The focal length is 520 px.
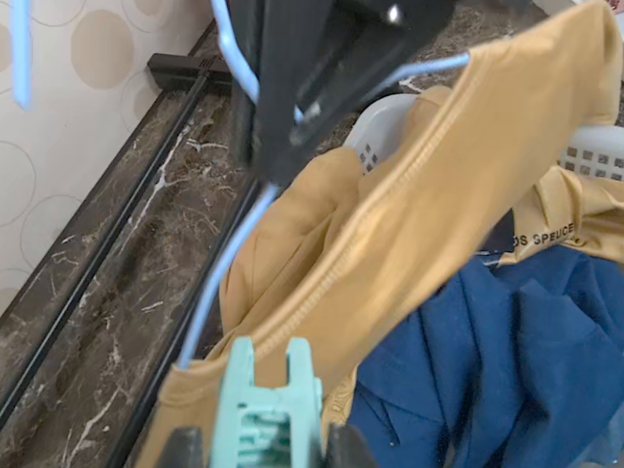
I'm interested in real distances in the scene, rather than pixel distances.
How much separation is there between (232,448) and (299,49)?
0.318ft

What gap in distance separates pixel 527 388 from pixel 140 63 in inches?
26.00

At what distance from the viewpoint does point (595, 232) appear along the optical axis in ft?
1.306

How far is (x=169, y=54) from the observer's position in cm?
79.1

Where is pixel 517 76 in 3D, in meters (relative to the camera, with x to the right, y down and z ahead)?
(0.083, -0.062, 0.217)

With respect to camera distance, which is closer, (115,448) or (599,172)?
(599,172)

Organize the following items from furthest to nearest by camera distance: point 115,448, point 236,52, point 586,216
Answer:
point 115,448 > point 586,216 > point 236,52

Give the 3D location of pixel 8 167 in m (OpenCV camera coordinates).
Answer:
(-0.387, -0.079, 0.628)

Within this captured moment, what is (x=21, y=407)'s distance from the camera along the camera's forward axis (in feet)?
1.877

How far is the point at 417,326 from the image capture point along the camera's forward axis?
320 mm

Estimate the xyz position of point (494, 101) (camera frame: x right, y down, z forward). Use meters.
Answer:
(0.076, -0.053, 0.222)

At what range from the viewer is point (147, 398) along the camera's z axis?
49.7 cm

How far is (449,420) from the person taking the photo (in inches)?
13.13

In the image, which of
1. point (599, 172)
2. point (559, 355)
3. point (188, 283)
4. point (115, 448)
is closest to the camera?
point (559, 355)

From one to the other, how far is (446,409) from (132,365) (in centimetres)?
34.8

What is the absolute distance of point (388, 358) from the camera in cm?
32.8

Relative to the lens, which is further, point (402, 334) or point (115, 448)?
point (115, 448)

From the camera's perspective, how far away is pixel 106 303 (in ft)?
1.975

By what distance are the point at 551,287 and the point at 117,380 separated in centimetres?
41.8

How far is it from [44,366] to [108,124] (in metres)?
0.324

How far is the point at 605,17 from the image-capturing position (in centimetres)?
24.0

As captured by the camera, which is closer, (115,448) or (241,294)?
(241,294)

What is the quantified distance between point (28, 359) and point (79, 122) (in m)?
0.304
